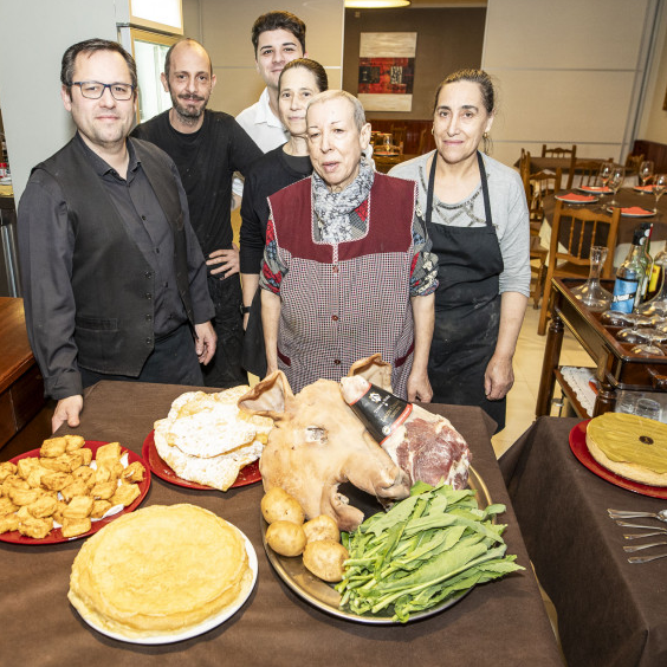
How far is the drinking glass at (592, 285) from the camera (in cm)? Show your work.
Edges: (607, 247), (581, 303)
Actual size ≈ 24.8 cm
Size in the image = √((607 - 581)² + (303 - 247)²) = 62 px
Focal length ≈ 620 px
Distance = focal length × actual size / size in the image = 620 × 24.8 / 62 = 248.0 cm
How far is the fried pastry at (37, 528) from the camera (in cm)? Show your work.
Edges: (18, 526), (53, 527)
Actual size ≈ 6.5 cm
Size in the image = √((53 - 18)² + (527 - 526)²) = 35 px
Distance = focal length × actual size / size in the image = 620 × 6.5 / 35 = 115.1 cm
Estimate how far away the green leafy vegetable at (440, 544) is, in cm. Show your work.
Edges: (336, 586), (504, 510)
Actual size ≈ 30.1 cm
Size in the image = √((504 - 336)² + (586 - 510)²) = 184 px
Distance = focal length × actual size / size in the image = 620 × 30.1 / 184 = 101.4 cm
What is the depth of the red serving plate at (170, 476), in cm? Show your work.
Edges: (142, 444), (261, 480)
Actual size ≈ 27.1 cm
Size in the image = √((261 - 142)² + (480 - 444)²) = 124 px
Distance = focal length × actual size / size in the image = 620 × 27.1 / 124 = 135.5 cm
